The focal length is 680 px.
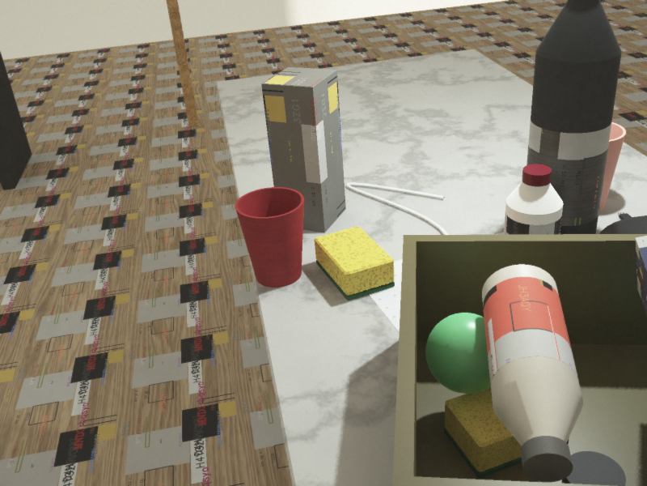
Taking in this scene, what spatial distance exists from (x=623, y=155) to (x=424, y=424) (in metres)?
0.66

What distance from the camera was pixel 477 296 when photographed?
2.164 feet

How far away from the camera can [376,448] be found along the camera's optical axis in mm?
580

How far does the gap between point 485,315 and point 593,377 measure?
17.1cm

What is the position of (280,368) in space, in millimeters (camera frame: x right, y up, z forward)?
(-43, -124, 679)

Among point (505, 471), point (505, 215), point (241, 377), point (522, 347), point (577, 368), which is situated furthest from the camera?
point (241, 377)

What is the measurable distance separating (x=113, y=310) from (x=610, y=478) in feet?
5.35

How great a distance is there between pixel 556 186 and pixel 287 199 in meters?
0.31

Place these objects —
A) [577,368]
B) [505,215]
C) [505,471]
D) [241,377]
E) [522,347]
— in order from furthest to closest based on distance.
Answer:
[241,377], [505,215], [577,368], [505,471], [522,347]

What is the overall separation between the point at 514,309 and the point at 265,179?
2.095 feet

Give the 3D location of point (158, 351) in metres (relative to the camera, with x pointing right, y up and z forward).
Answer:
(-0.421, -0.277, 1.738)

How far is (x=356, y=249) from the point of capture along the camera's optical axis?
0.80 meters

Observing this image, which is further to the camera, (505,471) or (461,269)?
(461,269)

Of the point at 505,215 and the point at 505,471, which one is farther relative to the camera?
the point at 505,215

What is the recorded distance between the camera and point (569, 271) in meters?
0.63

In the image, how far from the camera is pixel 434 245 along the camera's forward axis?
25.08 inches

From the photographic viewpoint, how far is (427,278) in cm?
65.6

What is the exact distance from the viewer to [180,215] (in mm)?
2403

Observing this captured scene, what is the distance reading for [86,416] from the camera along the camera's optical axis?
1.55 metres

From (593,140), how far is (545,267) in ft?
0.65

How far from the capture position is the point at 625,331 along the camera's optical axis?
659 mm

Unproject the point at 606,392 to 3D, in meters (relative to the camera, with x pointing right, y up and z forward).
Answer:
(0.254, -0.134, 0.612)

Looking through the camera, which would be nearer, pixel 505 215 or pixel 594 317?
pixel 594 317
